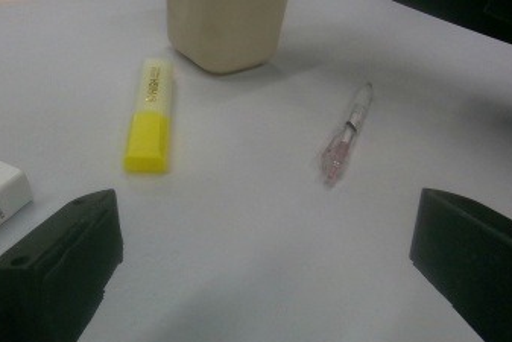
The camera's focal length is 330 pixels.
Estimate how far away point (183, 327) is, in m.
0.134
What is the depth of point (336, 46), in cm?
36.4
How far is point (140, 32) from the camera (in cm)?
31.9
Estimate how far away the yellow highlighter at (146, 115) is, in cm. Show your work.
Physical span ≈ 2.0 cm
Edge pixels: (134, 114), (167, 117)
Apparent span = sqrt((167 - 134)^2 + (117 - 114)^2) = 33 px
Distance from the camera = focal length * physical span / apparent span = 330 * 2.0 / 33 = 20.0 cm
